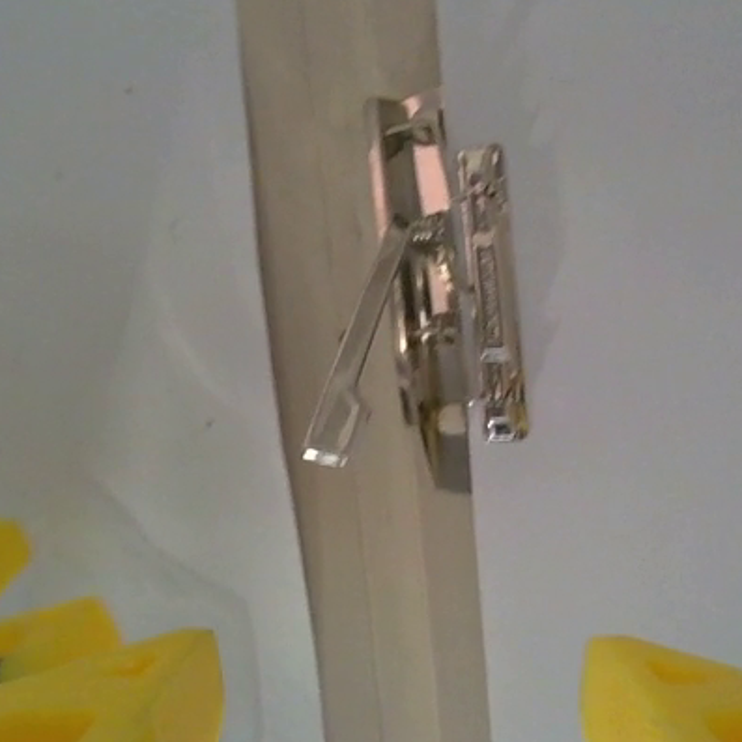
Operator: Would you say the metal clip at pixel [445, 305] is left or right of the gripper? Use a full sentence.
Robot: To center on the metal clip at pixel [445, 305], the arm must translate right.
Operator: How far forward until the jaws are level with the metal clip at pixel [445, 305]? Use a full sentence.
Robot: Measured along the approach axis, the fingertips are short of the metal clip at pixel [445, 305] by 10.7 centimetres.
